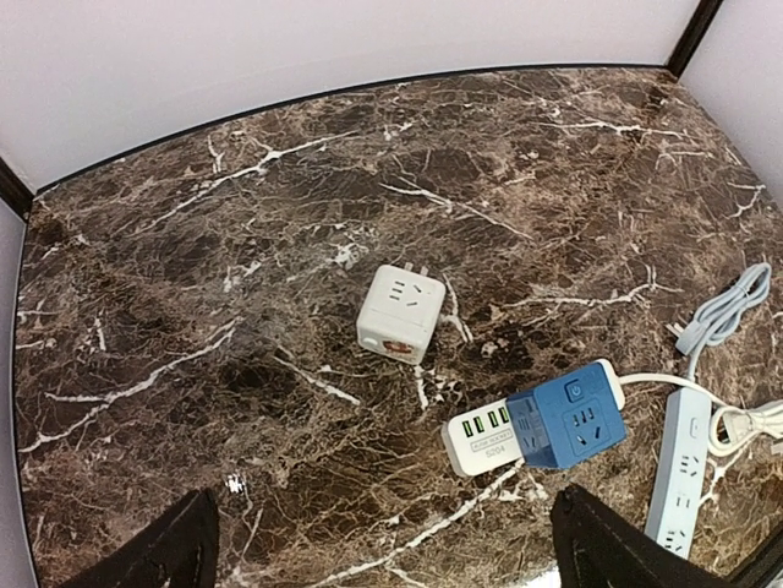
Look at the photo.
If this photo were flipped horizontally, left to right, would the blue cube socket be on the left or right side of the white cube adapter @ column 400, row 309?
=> Left
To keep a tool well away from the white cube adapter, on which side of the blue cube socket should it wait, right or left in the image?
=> Right
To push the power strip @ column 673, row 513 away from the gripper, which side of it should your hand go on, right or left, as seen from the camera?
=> Left
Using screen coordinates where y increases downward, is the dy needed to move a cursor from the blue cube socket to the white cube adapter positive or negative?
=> Negative
